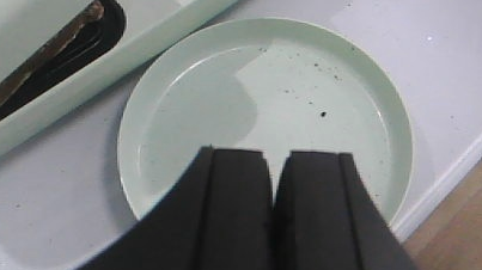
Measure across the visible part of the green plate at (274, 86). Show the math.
Real size ≈ 18.1 cm
Edges: (124, 116), (408, 122)
Size in pixels = sqrt((408 - 124)^2 + (122 - 116)^2) = 284 px
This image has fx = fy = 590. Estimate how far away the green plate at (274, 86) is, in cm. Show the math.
Distance = focal length * real size / size in pixels = 590 * 18.1 / 284 = 37.6 cm
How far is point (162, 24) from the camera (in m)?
0.371
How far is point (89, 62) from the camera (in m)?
0.349
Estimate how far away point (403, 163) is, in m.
0.367
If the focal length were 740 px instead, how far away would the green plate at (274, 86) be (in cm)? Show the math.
Distance = focal length * real size / size in pixels = 740 * 18.1 / 284 = 47.2 cm
